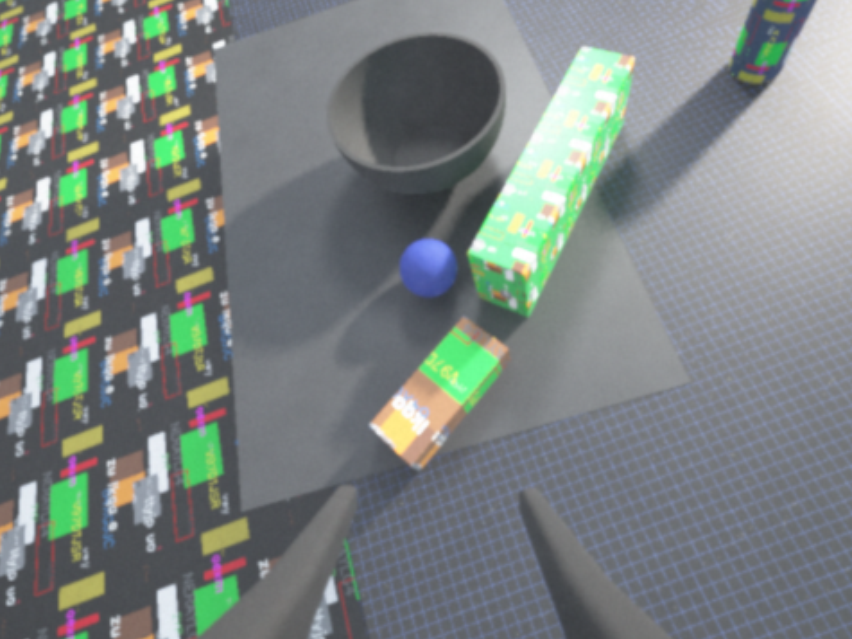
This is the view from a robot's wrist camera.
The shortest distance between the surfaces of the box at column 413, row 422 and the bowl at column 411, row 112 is 13.3 centimeters.
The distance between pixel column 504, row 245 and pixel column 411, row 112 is 26.1 centimeters.
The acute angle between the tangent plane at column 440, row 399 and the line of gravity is 90 deg.
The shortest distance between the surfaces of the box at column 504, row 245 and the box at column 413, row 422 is 3.5 centimeters.
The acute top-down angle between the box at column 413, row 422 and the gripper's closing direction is 49 deg.
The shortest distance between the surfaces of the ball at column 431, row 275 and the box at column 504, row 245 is 2.4 centimeters.
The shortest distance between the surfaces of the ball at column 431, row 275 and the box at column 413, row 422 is 3.8 centimeters.
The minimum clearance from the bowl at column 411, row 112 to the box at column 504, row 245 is 3.8 centimeters.
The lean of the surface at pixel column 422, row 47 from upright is 5 deg.
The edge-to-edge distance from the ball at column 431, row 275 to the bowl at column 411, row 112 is 5.0 centimeters.
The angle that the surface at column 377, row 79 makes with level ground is 76 deg.
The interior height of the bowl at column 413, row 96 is 9.0 centimeters.
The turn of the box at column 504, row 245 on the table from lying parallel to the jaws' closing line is 62 deg.
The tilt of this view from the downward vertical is 25 deg.
